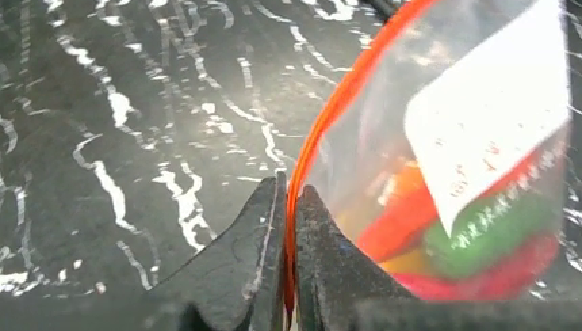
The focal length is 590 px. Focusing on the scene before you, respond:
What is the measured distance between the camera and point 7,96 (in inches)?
17.63

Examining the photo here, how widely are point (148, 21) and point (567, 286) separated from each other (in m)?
0.364

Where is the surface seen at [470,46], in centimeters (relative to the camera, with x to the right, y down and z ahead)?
(7.2, -4.7, 23.0)

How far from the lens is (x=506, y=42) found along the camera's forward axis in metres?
0.240

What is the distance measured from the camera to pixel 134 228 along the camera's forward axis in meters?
0.409

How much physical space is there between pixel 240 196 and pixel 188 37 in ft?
0.456

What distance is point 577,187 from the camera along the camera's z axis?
40.7 centimetres

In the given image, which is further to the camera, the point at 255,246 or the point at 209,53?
the point at 209,53

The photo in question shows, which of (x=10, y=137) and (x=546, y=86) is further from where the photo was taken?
(x=10, y=137)

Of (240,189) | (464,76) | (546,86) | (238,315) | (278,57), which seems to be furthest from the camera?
(278,57)

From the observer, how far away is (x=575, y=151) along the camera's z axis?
0.416 m

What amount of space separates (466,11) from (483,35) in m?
0.013

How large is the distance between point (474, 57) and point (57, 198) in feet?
1.021

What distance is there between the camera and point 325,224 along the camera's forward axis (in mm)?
113

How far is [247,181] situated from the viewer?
41.7cm

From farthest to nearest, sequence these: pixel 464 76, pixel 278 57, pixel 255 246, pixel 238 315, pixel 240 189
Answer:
pixel 278 57, pixel 240 189, pixel 464 76, pixel 255 246, pixel 238 315

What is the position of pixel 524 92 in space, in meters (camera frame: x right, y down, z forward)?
(0.100, -0.031, 0.246)

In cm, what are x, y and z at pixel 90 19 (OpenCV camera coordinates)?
(-16.3, -11.9, 47.0)

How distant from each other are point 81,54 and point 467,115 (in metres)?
0.334

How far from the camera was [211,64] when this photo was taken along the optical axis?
0.451 m

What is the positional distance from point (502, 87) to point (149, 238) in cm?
26.1

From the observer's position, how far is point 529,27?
248 mm

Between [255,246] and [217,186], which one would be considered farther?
[217,186]
